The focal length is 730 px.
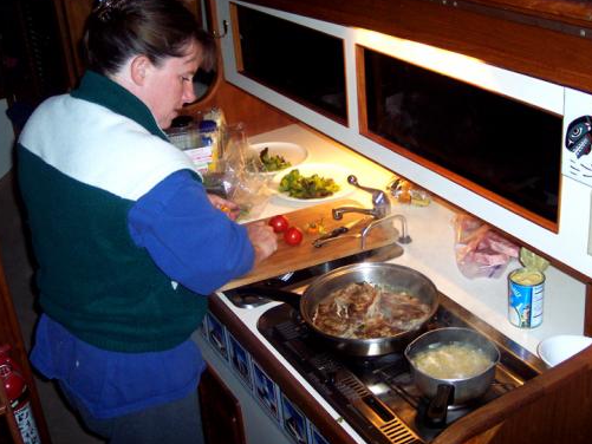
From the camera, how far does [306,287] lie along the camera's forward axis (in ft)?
6.08

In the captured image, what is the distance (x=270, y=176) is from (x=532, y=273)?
43.4 inches

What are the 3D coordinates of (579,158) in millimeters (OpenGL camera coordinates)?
(476, 106, -1222)

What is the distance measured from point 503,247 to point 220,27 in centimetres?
127

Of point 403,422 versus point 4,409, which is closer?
point 403,422

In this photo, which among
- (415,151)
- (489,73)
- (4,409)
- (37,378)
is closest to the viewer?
(489,73)

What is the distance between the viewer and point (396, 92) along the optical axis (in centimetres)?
169

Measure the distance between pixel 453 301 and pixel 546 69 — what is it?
28.3 inches

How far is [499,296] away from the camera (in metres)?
1.79

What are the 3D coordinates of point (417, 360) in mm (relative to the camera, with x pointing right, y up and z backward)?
(253, -288, -1526)

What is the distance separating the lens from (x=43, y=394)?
316cm

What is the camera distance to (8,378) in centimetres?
235

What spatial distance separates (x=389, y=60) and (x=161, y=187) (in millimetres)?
614

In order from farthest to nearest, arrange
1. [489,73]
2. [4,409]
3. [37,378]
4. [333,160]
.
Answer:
[37,378], [333,160], [4,409], [489,73]

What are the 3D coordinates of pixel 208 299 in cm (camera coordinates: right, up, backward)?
(-23, -20, -192)

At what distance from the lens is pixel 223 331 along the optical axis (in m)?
1.94

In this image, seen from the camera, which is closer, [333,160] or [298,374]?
[298,374]

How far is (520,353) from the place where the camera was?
5.03ft

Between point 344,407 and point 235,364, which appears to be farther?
point 235,364

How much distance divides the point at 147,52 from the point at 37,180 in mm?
364

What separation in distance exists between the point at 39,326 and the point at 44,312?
2.6 inches

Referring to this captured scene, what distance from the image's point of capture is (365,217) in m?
2.14

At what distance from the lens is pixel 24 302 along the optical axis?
12.5 ft
